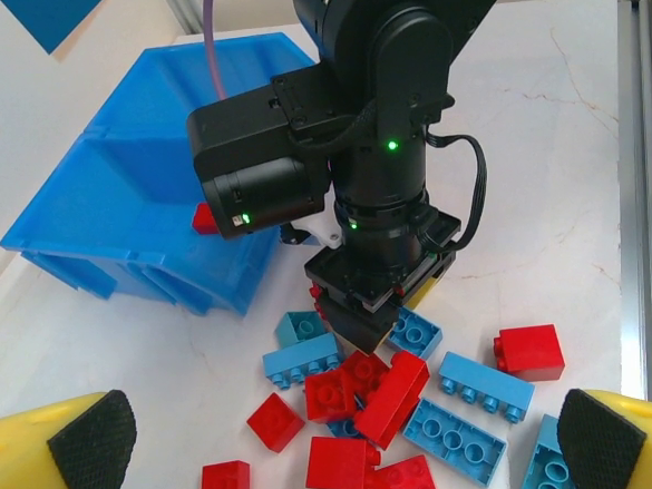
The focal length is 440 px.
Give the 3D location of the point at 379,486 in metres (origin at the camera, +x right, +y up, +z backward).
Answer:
(0.036, -0.165, -0.293)

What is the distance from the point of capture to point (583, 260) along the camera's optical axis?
1.188 ft

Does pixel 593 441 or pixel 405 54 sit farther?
pixel 405 54

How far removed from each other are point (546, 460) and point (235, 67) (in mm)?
512

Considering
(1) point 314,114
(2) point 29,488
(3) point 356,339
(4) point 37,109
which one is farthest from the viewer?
(4) point 37,109

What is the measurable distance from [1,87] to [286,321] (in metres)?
0.502

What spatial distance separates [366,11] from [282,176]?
0.086 m

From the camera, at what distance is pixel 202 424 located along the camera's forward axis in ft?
1.251

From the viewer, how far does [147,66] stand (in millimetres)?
561

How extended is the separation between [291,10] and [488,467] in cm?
75.2

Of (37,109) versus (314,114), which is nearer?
(314,114)

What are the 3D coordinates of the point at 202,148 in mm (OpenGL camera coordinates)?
(-57, 45, -206)

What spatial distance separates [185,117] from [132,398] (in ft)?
1.263

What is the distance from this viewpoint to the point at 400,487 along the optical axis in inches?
11.52

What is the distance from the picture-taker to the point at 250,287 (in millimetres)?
407

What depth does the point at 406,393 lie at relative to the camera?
29.1cm

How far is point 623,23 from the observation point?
522 mm

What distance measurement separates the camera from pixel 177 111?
2.000 ft

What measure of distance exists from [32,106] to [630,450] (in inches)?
28.88

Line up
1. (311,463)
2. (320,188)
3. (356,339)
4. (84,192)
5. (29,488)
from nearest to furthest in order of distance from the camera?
1. (29,488)
2. (320,188)
3. (311,463)
4. (356,339)
5. (84,192)

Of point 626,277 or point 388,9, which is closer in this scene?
point 388,9

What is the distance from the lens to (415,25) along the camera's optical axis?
16.0 cm

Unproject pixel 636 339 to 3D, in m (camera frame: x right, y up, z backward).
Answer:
(0.234, -0.071, -0.319)
